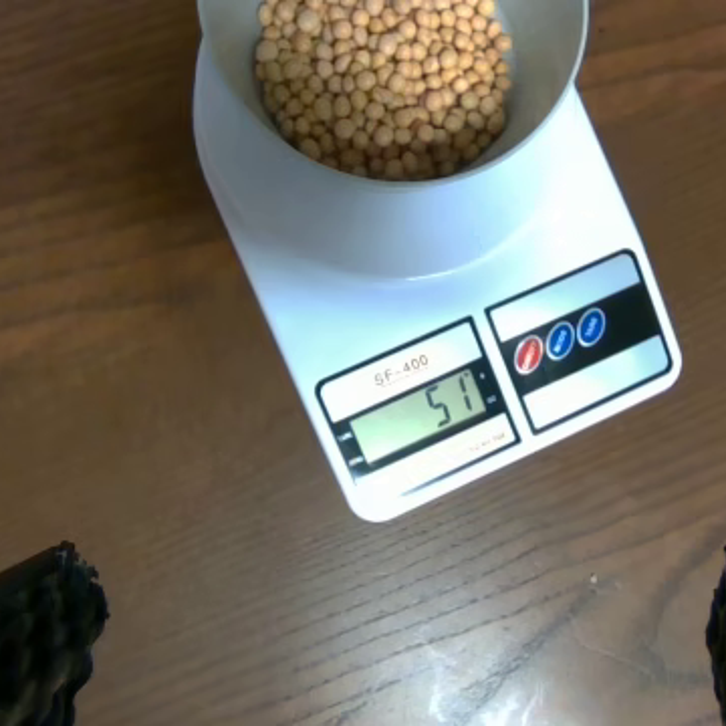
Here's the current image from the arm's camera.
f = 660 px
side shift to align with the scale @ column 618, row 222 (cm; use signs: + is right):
+9
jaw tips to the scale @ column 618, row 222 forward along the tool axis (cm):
20
